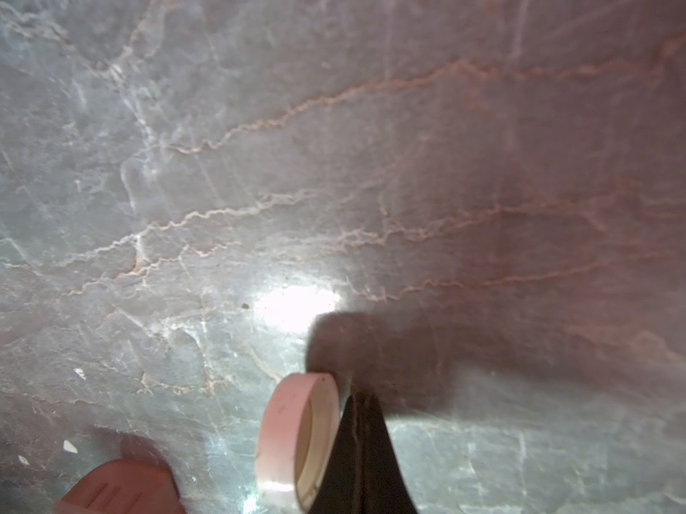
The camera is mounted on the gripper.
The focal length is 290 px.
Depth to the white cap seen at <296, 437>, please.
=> about 74 mm
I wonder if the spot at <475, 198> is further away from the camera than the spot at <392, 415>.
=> no
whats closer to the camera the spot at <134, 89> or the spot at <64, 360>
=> the spot at <134, 89>
